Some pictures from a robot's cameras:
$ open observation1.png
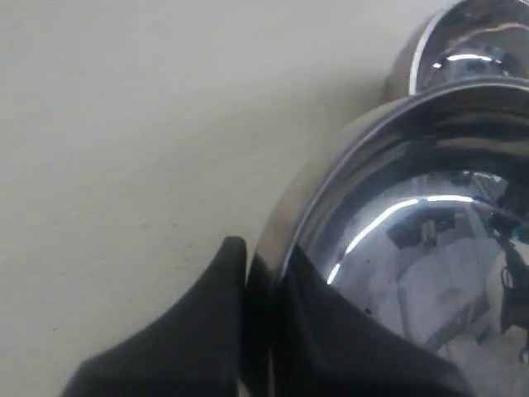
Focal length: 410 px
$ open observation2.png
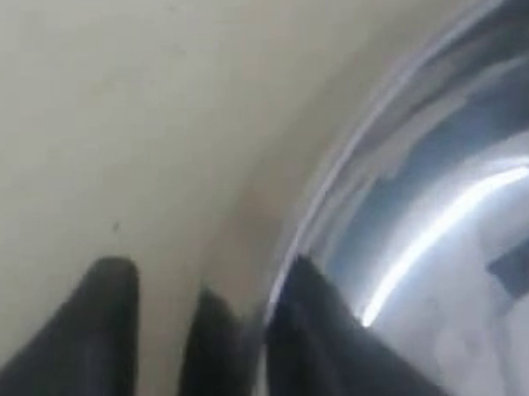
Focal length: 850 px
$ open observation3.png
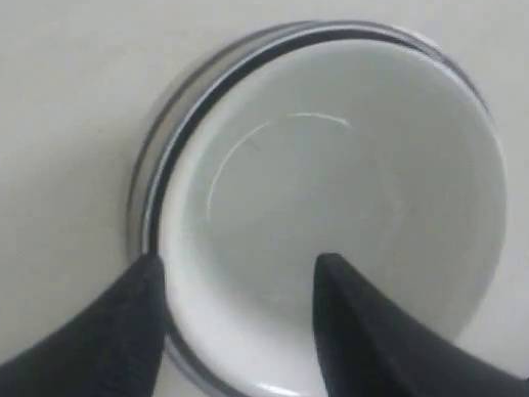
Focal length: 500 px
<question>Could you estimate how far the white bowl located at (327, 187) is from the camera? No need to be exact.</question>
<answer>Roughly 24 cm.</answer>
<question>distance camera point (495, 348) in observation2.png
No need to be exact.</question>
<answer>Roughly 16 cm.</answer>
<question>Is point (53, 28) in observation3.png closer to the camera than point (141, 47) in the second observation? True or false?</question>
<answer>False.</answer>
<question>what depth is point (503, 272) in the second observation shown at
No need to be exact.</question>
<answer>Roughly 16 cm.</answer>
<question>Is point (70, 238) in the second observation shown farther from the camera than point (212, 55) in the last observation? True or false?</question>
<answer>False.</answer>
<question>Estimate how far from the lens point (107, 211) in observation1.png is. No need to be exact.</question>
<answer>Roughly 23 cm.</answer>
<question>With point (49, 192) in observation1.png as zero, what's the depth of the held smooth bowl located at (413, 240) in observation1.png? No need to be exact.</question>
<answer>Roughly -6 cm.</answer>
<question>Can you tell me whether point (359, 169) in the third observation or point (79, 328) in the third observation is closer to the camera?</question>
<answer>Point (79, 328) in the third observation.</answer>
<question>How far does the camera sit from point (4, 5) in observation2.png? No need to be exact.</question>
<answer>Roughly 14 cm.</answer>
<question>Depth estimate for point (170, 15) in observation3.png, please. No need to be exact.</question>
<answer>Roughly 21 cm.</answer>
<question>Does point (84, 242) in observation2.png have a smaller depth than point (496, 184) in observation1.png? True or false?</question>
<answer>True.</answer>
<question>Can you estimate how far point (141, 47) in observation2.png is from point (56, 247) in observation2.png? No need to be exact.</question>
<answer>Roughly 4 cm.</answer>
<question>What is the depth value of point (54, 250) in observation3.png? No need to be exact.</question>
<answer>Roughly 20 cm.</answer>
